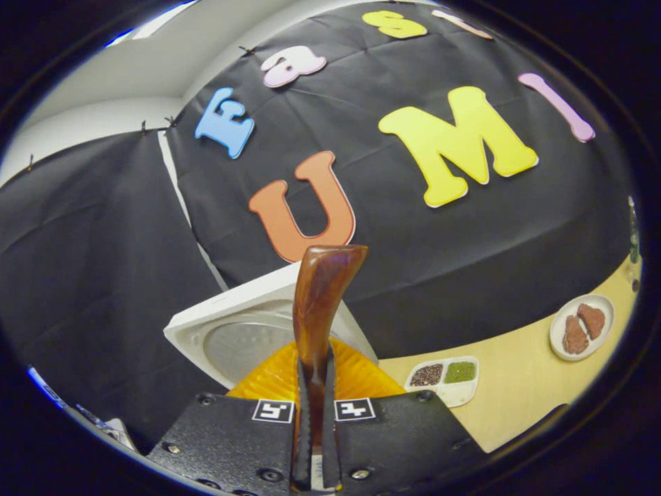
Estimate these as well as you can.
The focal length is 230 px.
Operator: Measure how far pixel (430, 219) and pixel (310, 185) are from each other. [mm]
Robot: 321
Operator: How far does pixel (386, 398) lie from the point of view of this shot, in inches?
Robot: 3
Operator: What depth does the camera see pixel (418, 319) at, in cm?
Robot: 55
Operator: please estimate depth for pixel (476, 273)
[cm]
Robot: 48
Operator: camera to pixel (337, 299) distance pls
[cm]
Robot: 10
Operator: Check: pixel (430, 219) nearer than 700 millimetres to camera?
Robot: yes
